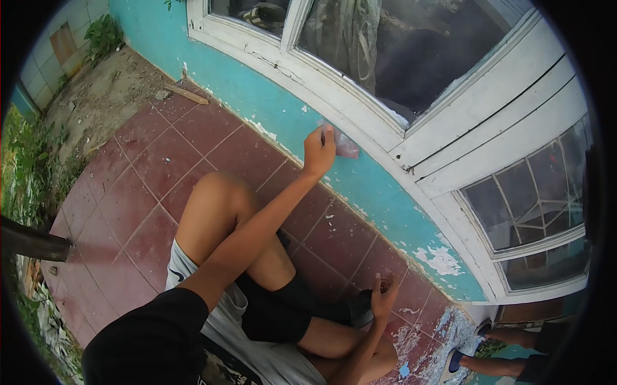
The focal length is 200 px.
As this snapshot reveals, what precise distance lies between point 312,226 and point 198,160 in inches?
16.12

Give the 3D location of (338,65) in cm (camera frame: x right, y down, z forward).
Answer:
(8.5, -27.0, 34.1)

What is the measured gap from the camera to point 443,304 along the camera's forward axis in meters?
0.622

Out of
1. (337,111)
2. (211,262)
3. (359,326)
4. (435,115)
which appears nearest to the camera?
(435,115)

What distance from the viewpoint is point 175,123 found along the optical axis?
22.56 inches

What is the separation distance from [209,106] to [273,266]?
0.597m

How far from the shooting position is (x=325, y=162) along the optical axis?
1.253 ft

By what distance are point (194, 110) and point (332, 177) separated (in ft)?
1.786

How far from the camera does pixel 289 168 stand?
24.63 inches

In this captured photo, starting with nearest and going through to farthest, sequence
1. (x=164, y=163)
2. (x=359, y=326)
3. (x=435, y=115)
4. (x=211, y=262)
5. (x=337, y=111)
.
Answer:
1. (x=435, y=115)
2. (x=211, y=262)
3. (x=337, y=111)
4. (x=359, y=326)
5. (x=164, y=163)

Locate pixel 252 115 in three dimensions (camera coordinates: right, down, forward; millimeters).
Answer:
(-142, -251, 577)

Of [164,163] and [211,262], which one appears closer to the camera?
[211,262]

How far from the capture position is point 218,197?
0.337m

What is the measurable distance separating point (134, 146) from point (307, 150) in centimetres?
61.7

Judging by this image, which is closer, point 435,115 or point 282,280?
point 435,115

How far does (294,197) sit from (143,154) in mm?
555

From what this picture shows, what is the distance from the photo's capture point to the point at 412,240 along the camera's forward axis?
1.731ft

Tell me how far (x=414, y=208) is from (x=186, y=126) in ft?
2.444

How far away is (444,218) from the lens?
37.9 cm

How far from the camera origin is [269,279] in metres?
0.387

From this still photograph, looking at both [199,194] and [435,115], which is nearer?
[435,115]

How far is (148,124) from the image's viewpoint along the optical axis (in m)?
0.544

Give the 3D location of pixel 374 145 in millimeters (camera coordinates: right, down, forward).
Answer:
(162, -104, 383)
